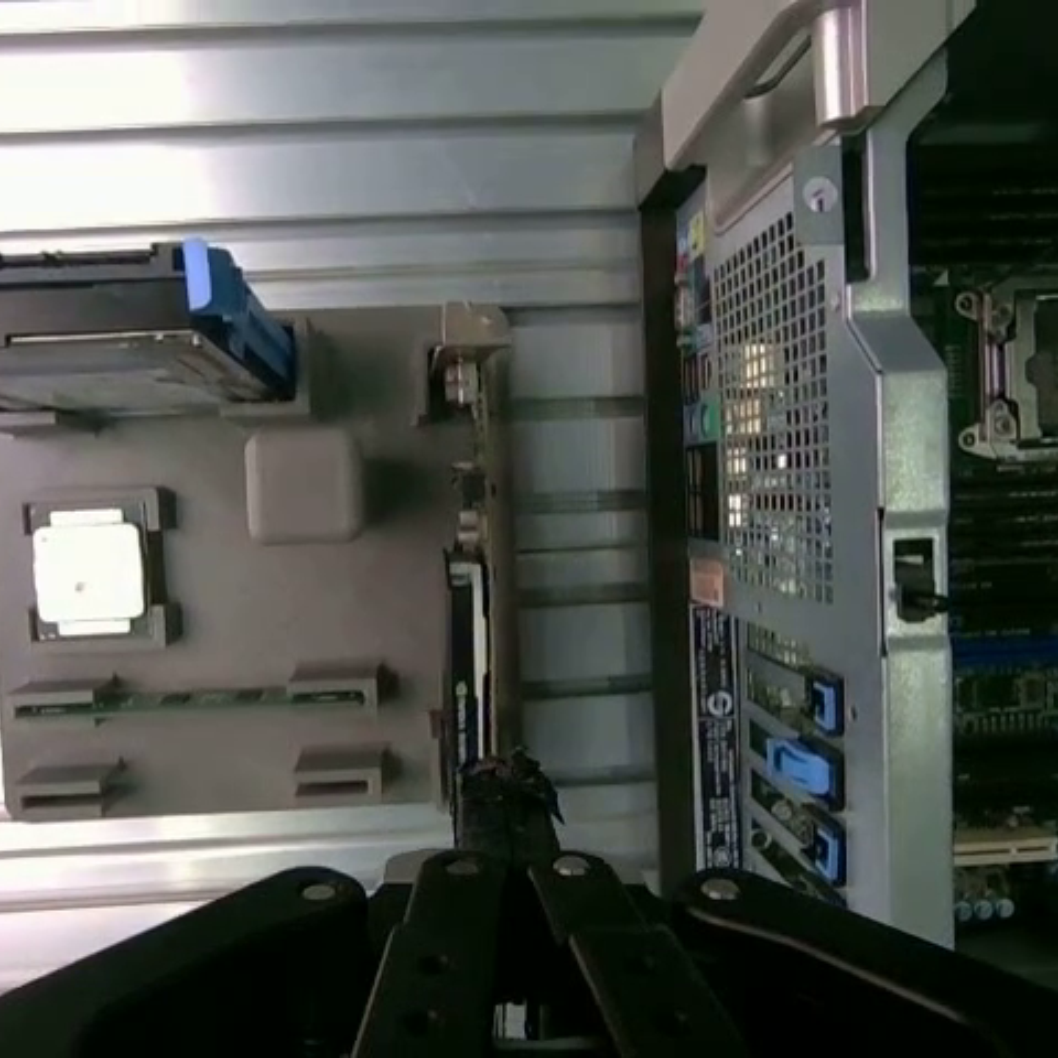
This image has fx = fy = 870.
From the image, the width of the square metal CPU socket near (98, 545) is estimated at 5cm.
